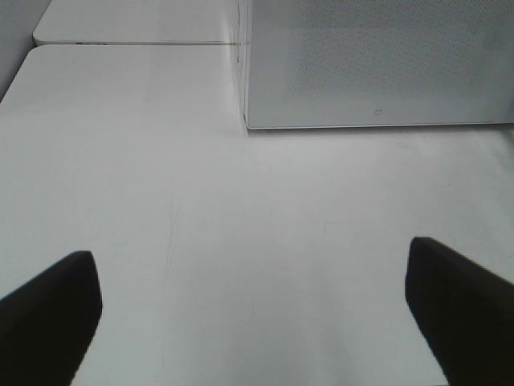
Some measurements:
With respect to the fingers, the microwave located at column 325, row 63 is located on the right.
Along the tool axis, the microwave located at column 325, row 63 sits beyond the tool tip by 37.2 centimeters.
